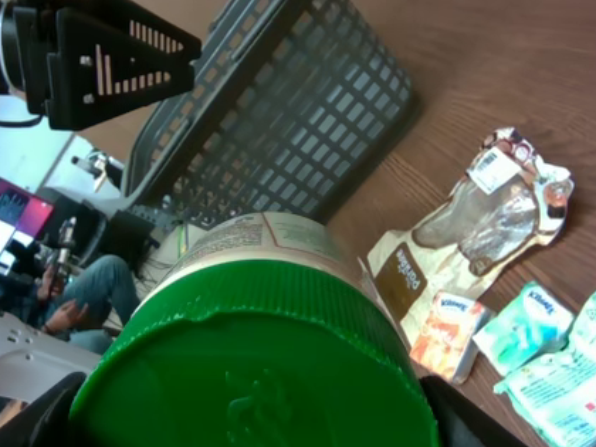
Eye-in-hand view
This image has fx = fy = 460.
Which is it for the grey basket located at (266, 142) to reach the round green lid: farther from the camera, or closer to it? Closer
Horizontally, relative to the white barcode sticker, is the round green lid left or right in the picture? Left
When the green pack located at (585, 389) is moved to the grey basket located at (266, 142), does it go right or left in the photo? Left
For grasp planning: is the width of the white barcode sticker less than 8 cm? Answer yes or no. Yes
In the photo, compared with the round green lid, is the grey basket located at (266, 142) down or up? Up
